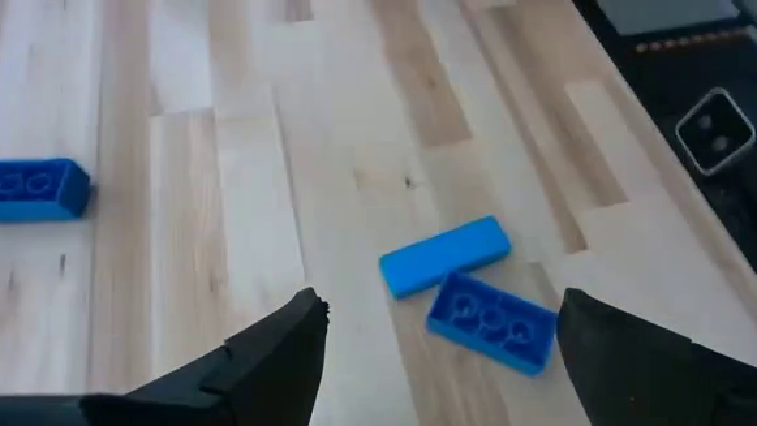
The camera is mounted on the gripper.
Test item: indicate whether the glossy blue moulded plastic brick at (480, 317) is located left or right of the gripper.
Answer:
I'm going with right.
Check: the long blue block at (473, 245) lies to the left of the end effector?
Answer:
No.
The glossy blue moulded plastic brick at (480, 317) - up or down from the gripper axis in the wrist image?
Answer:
Shift down.
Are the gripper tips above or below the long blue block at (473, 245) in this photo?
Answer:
In the photo, the gripper tips are below the long blue block at (473, 245).
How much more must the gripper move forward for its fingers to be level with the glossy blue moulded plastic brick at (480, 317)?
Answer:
Roughly 4.0in.
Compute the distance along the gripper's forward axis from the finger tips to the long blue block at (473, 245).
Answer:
5.4in.
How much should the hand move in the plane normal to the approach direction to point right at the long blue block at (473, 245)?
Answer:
Shift 1.3in to the right and 1.3in down.
